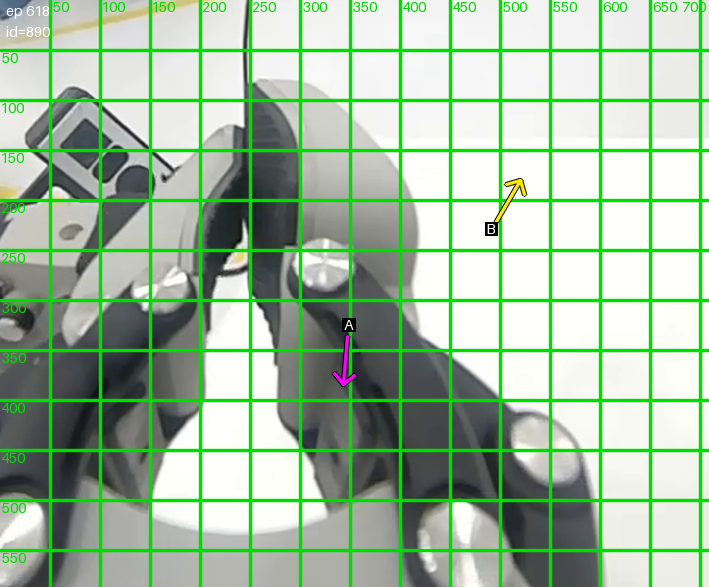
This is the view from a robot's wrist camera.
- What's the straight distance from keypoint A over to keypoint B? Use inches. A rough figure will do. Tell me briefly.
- About 18 in apart.
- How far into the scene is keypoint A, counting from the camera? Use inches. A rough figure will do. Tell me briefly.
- 4 in, roughly.
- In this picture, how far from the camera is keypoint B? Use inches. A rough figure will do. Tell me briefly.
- Roughly 20 in.
